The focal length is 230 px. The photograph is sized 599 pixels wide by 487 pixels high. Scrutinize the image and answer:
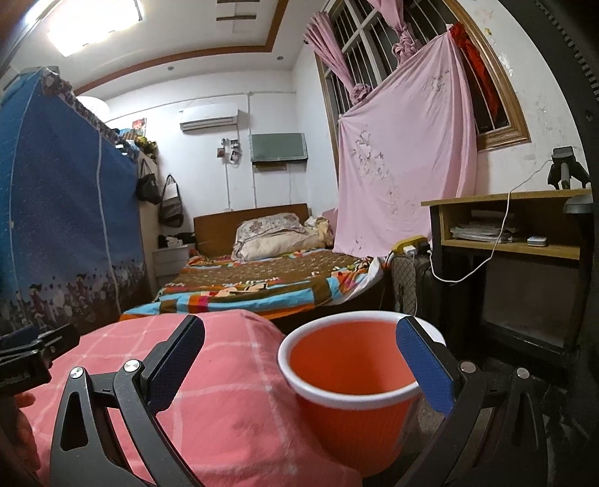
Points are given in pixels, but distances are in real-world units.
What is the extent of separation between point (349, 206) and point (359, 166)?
0.356 meters

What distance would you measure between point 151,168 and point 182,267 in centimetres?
119.9

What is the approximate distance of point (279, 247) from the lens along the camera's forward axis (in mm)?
2236

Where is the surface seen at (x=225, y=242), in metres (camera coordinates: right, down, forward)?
(-0.852, -0.088, 2.649)

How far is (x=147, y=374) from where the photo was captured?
60mm

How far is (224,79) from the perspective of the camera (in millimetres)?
2554

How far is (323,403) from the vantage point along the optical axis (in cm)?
22.7

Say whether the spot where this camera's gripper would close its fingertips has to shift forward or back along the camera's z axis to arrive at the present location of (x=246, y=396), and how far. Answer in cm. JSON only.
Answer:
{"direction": "forward", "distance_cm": 6.8}

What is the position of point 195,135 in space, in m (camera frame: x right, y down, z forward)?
(-1.325, -1.502, 2.550)

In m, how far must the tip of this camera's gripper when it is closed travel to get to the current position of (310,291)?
0.758

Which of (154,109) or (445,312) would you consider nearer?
(445,312)

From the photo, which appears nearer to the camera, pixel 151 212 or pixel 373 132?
pixel 373 132

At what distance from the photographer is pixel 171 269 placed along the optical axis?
7.080ft

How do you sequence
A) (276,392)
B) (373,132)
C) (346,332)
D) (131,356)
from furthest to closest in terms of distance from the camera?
(373,132) > (346,332) > (131,356) > (276,392)

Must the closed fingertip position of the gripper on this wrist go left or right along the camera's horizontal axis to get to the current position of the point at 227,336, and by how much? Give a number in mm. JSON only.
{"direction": "left", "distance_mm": 108}

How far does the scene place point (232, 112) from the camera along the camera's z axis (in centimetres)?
251.3

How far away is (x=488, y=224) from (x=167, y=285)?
1562mm

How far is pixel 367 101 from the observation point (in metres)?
1.419

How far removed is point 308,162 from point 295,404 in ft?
9.526

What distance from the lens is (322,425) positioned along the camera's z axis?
0.246 meters

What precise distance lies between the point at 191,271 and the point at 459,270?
1880 mm

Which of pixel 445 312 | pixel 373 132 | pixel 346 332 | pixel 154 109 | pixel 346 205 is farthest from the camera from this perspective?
pixel 154 109

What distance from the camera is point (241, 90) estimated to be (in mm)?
2639

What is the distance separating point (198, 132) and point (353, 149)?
2.056m

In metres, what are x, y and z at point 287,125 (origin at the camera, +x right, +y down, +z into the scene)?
(-0.134, -1.719, 2.856)

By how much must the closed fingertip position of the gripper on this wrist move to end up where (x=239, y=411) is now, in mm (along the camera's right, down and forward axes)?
(-56, 117, 48)
